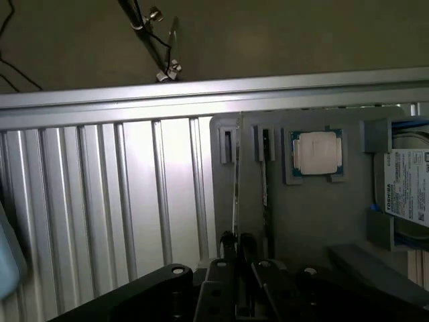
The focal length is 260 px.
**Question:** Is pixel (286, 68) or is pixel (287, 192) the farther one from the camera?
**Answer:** pixel (286, 68)

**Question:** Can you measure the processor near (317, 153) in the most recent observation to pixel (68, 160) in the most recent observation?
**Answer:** 25.2cm

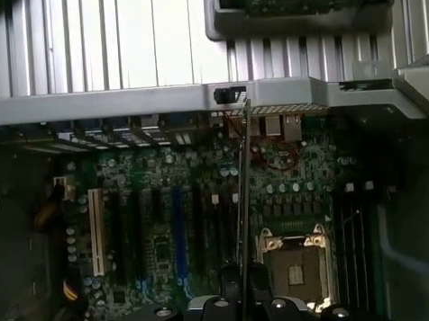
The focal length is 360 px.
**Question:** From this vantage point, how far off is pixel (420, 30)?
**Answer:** 40.4cm

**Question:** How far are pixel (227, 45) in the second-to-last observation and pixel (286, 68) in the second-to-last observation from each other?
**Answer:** 27.6cm

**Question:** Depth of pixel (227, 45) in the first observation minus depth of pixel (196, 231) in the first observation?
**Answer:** 86.9cm

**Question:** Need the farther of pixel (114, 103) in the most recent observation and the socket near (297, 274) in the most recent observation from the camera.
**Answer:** the socket near (297, 274) in the most recent observation

